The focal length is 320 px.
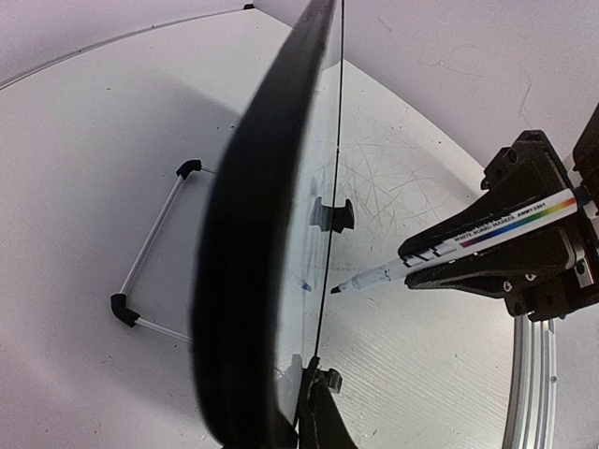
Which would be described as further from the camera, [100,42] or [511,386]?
[100,42]

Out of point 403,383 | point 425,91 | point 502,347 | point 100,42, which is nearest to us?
point 403,383

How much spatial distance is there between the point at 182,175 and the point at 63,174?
0.114 meters

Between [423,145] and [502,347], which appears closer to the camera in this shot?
[502,347]

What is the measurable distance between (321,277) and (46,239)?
0.237 m

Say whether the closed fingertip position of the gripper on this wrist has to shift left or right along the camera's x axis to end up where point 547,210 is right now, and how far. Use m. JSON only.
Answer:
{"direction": "right", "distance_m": 0.110}

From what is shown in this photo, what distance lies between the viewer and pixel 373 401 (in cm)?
22.9

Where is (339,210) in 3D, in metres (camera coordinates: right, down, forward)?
(0.050, -0.009, 0.333)

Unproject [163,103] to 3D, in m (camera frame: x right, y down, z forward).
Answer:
(-0.150, -0.135, 0.335)

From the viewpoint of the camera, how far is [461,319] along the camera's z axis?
0.321 m

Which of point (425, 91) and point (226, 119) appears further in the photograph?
point (425, 91)

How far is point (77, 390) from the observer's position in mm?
153

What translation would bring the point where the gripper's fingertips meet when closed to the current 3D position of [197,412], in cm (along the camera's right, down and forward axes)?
(-6.3, 7.7, 8.6)

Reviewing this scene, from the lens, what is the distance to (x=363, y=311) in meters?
0.278

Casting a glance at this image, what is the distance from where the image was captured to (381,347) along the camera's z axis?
0.262 meters

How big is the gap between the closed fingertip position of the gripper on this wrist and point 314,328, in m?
0.161

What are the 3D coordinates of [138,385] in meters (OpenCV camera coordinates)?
(-0.101, 0.110, 0.173)

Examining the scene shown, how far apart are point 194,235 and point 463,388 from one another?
0.308 metres

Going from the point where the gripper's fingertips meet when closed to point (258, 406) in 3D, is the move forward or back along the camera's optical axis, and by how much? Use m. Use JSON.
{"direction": "back", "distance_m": 0.031}

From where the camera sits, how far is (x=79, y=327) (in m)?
0.177

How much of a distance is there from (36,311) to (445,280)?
0.257 meters

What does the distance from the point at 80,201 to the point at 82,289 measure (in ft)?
0.261

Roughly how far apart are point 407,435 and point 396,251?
19.5 cm

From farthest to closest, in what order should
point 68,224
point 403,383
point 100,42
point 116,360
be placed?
point 100,42 → point 403,383 → point 68,224 → point 116,360

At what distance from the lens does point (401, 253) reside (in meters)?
0.146

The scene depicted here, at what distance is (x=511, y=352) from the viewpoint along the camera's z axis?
1.063ft

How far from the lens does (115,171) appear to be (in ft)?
0.850
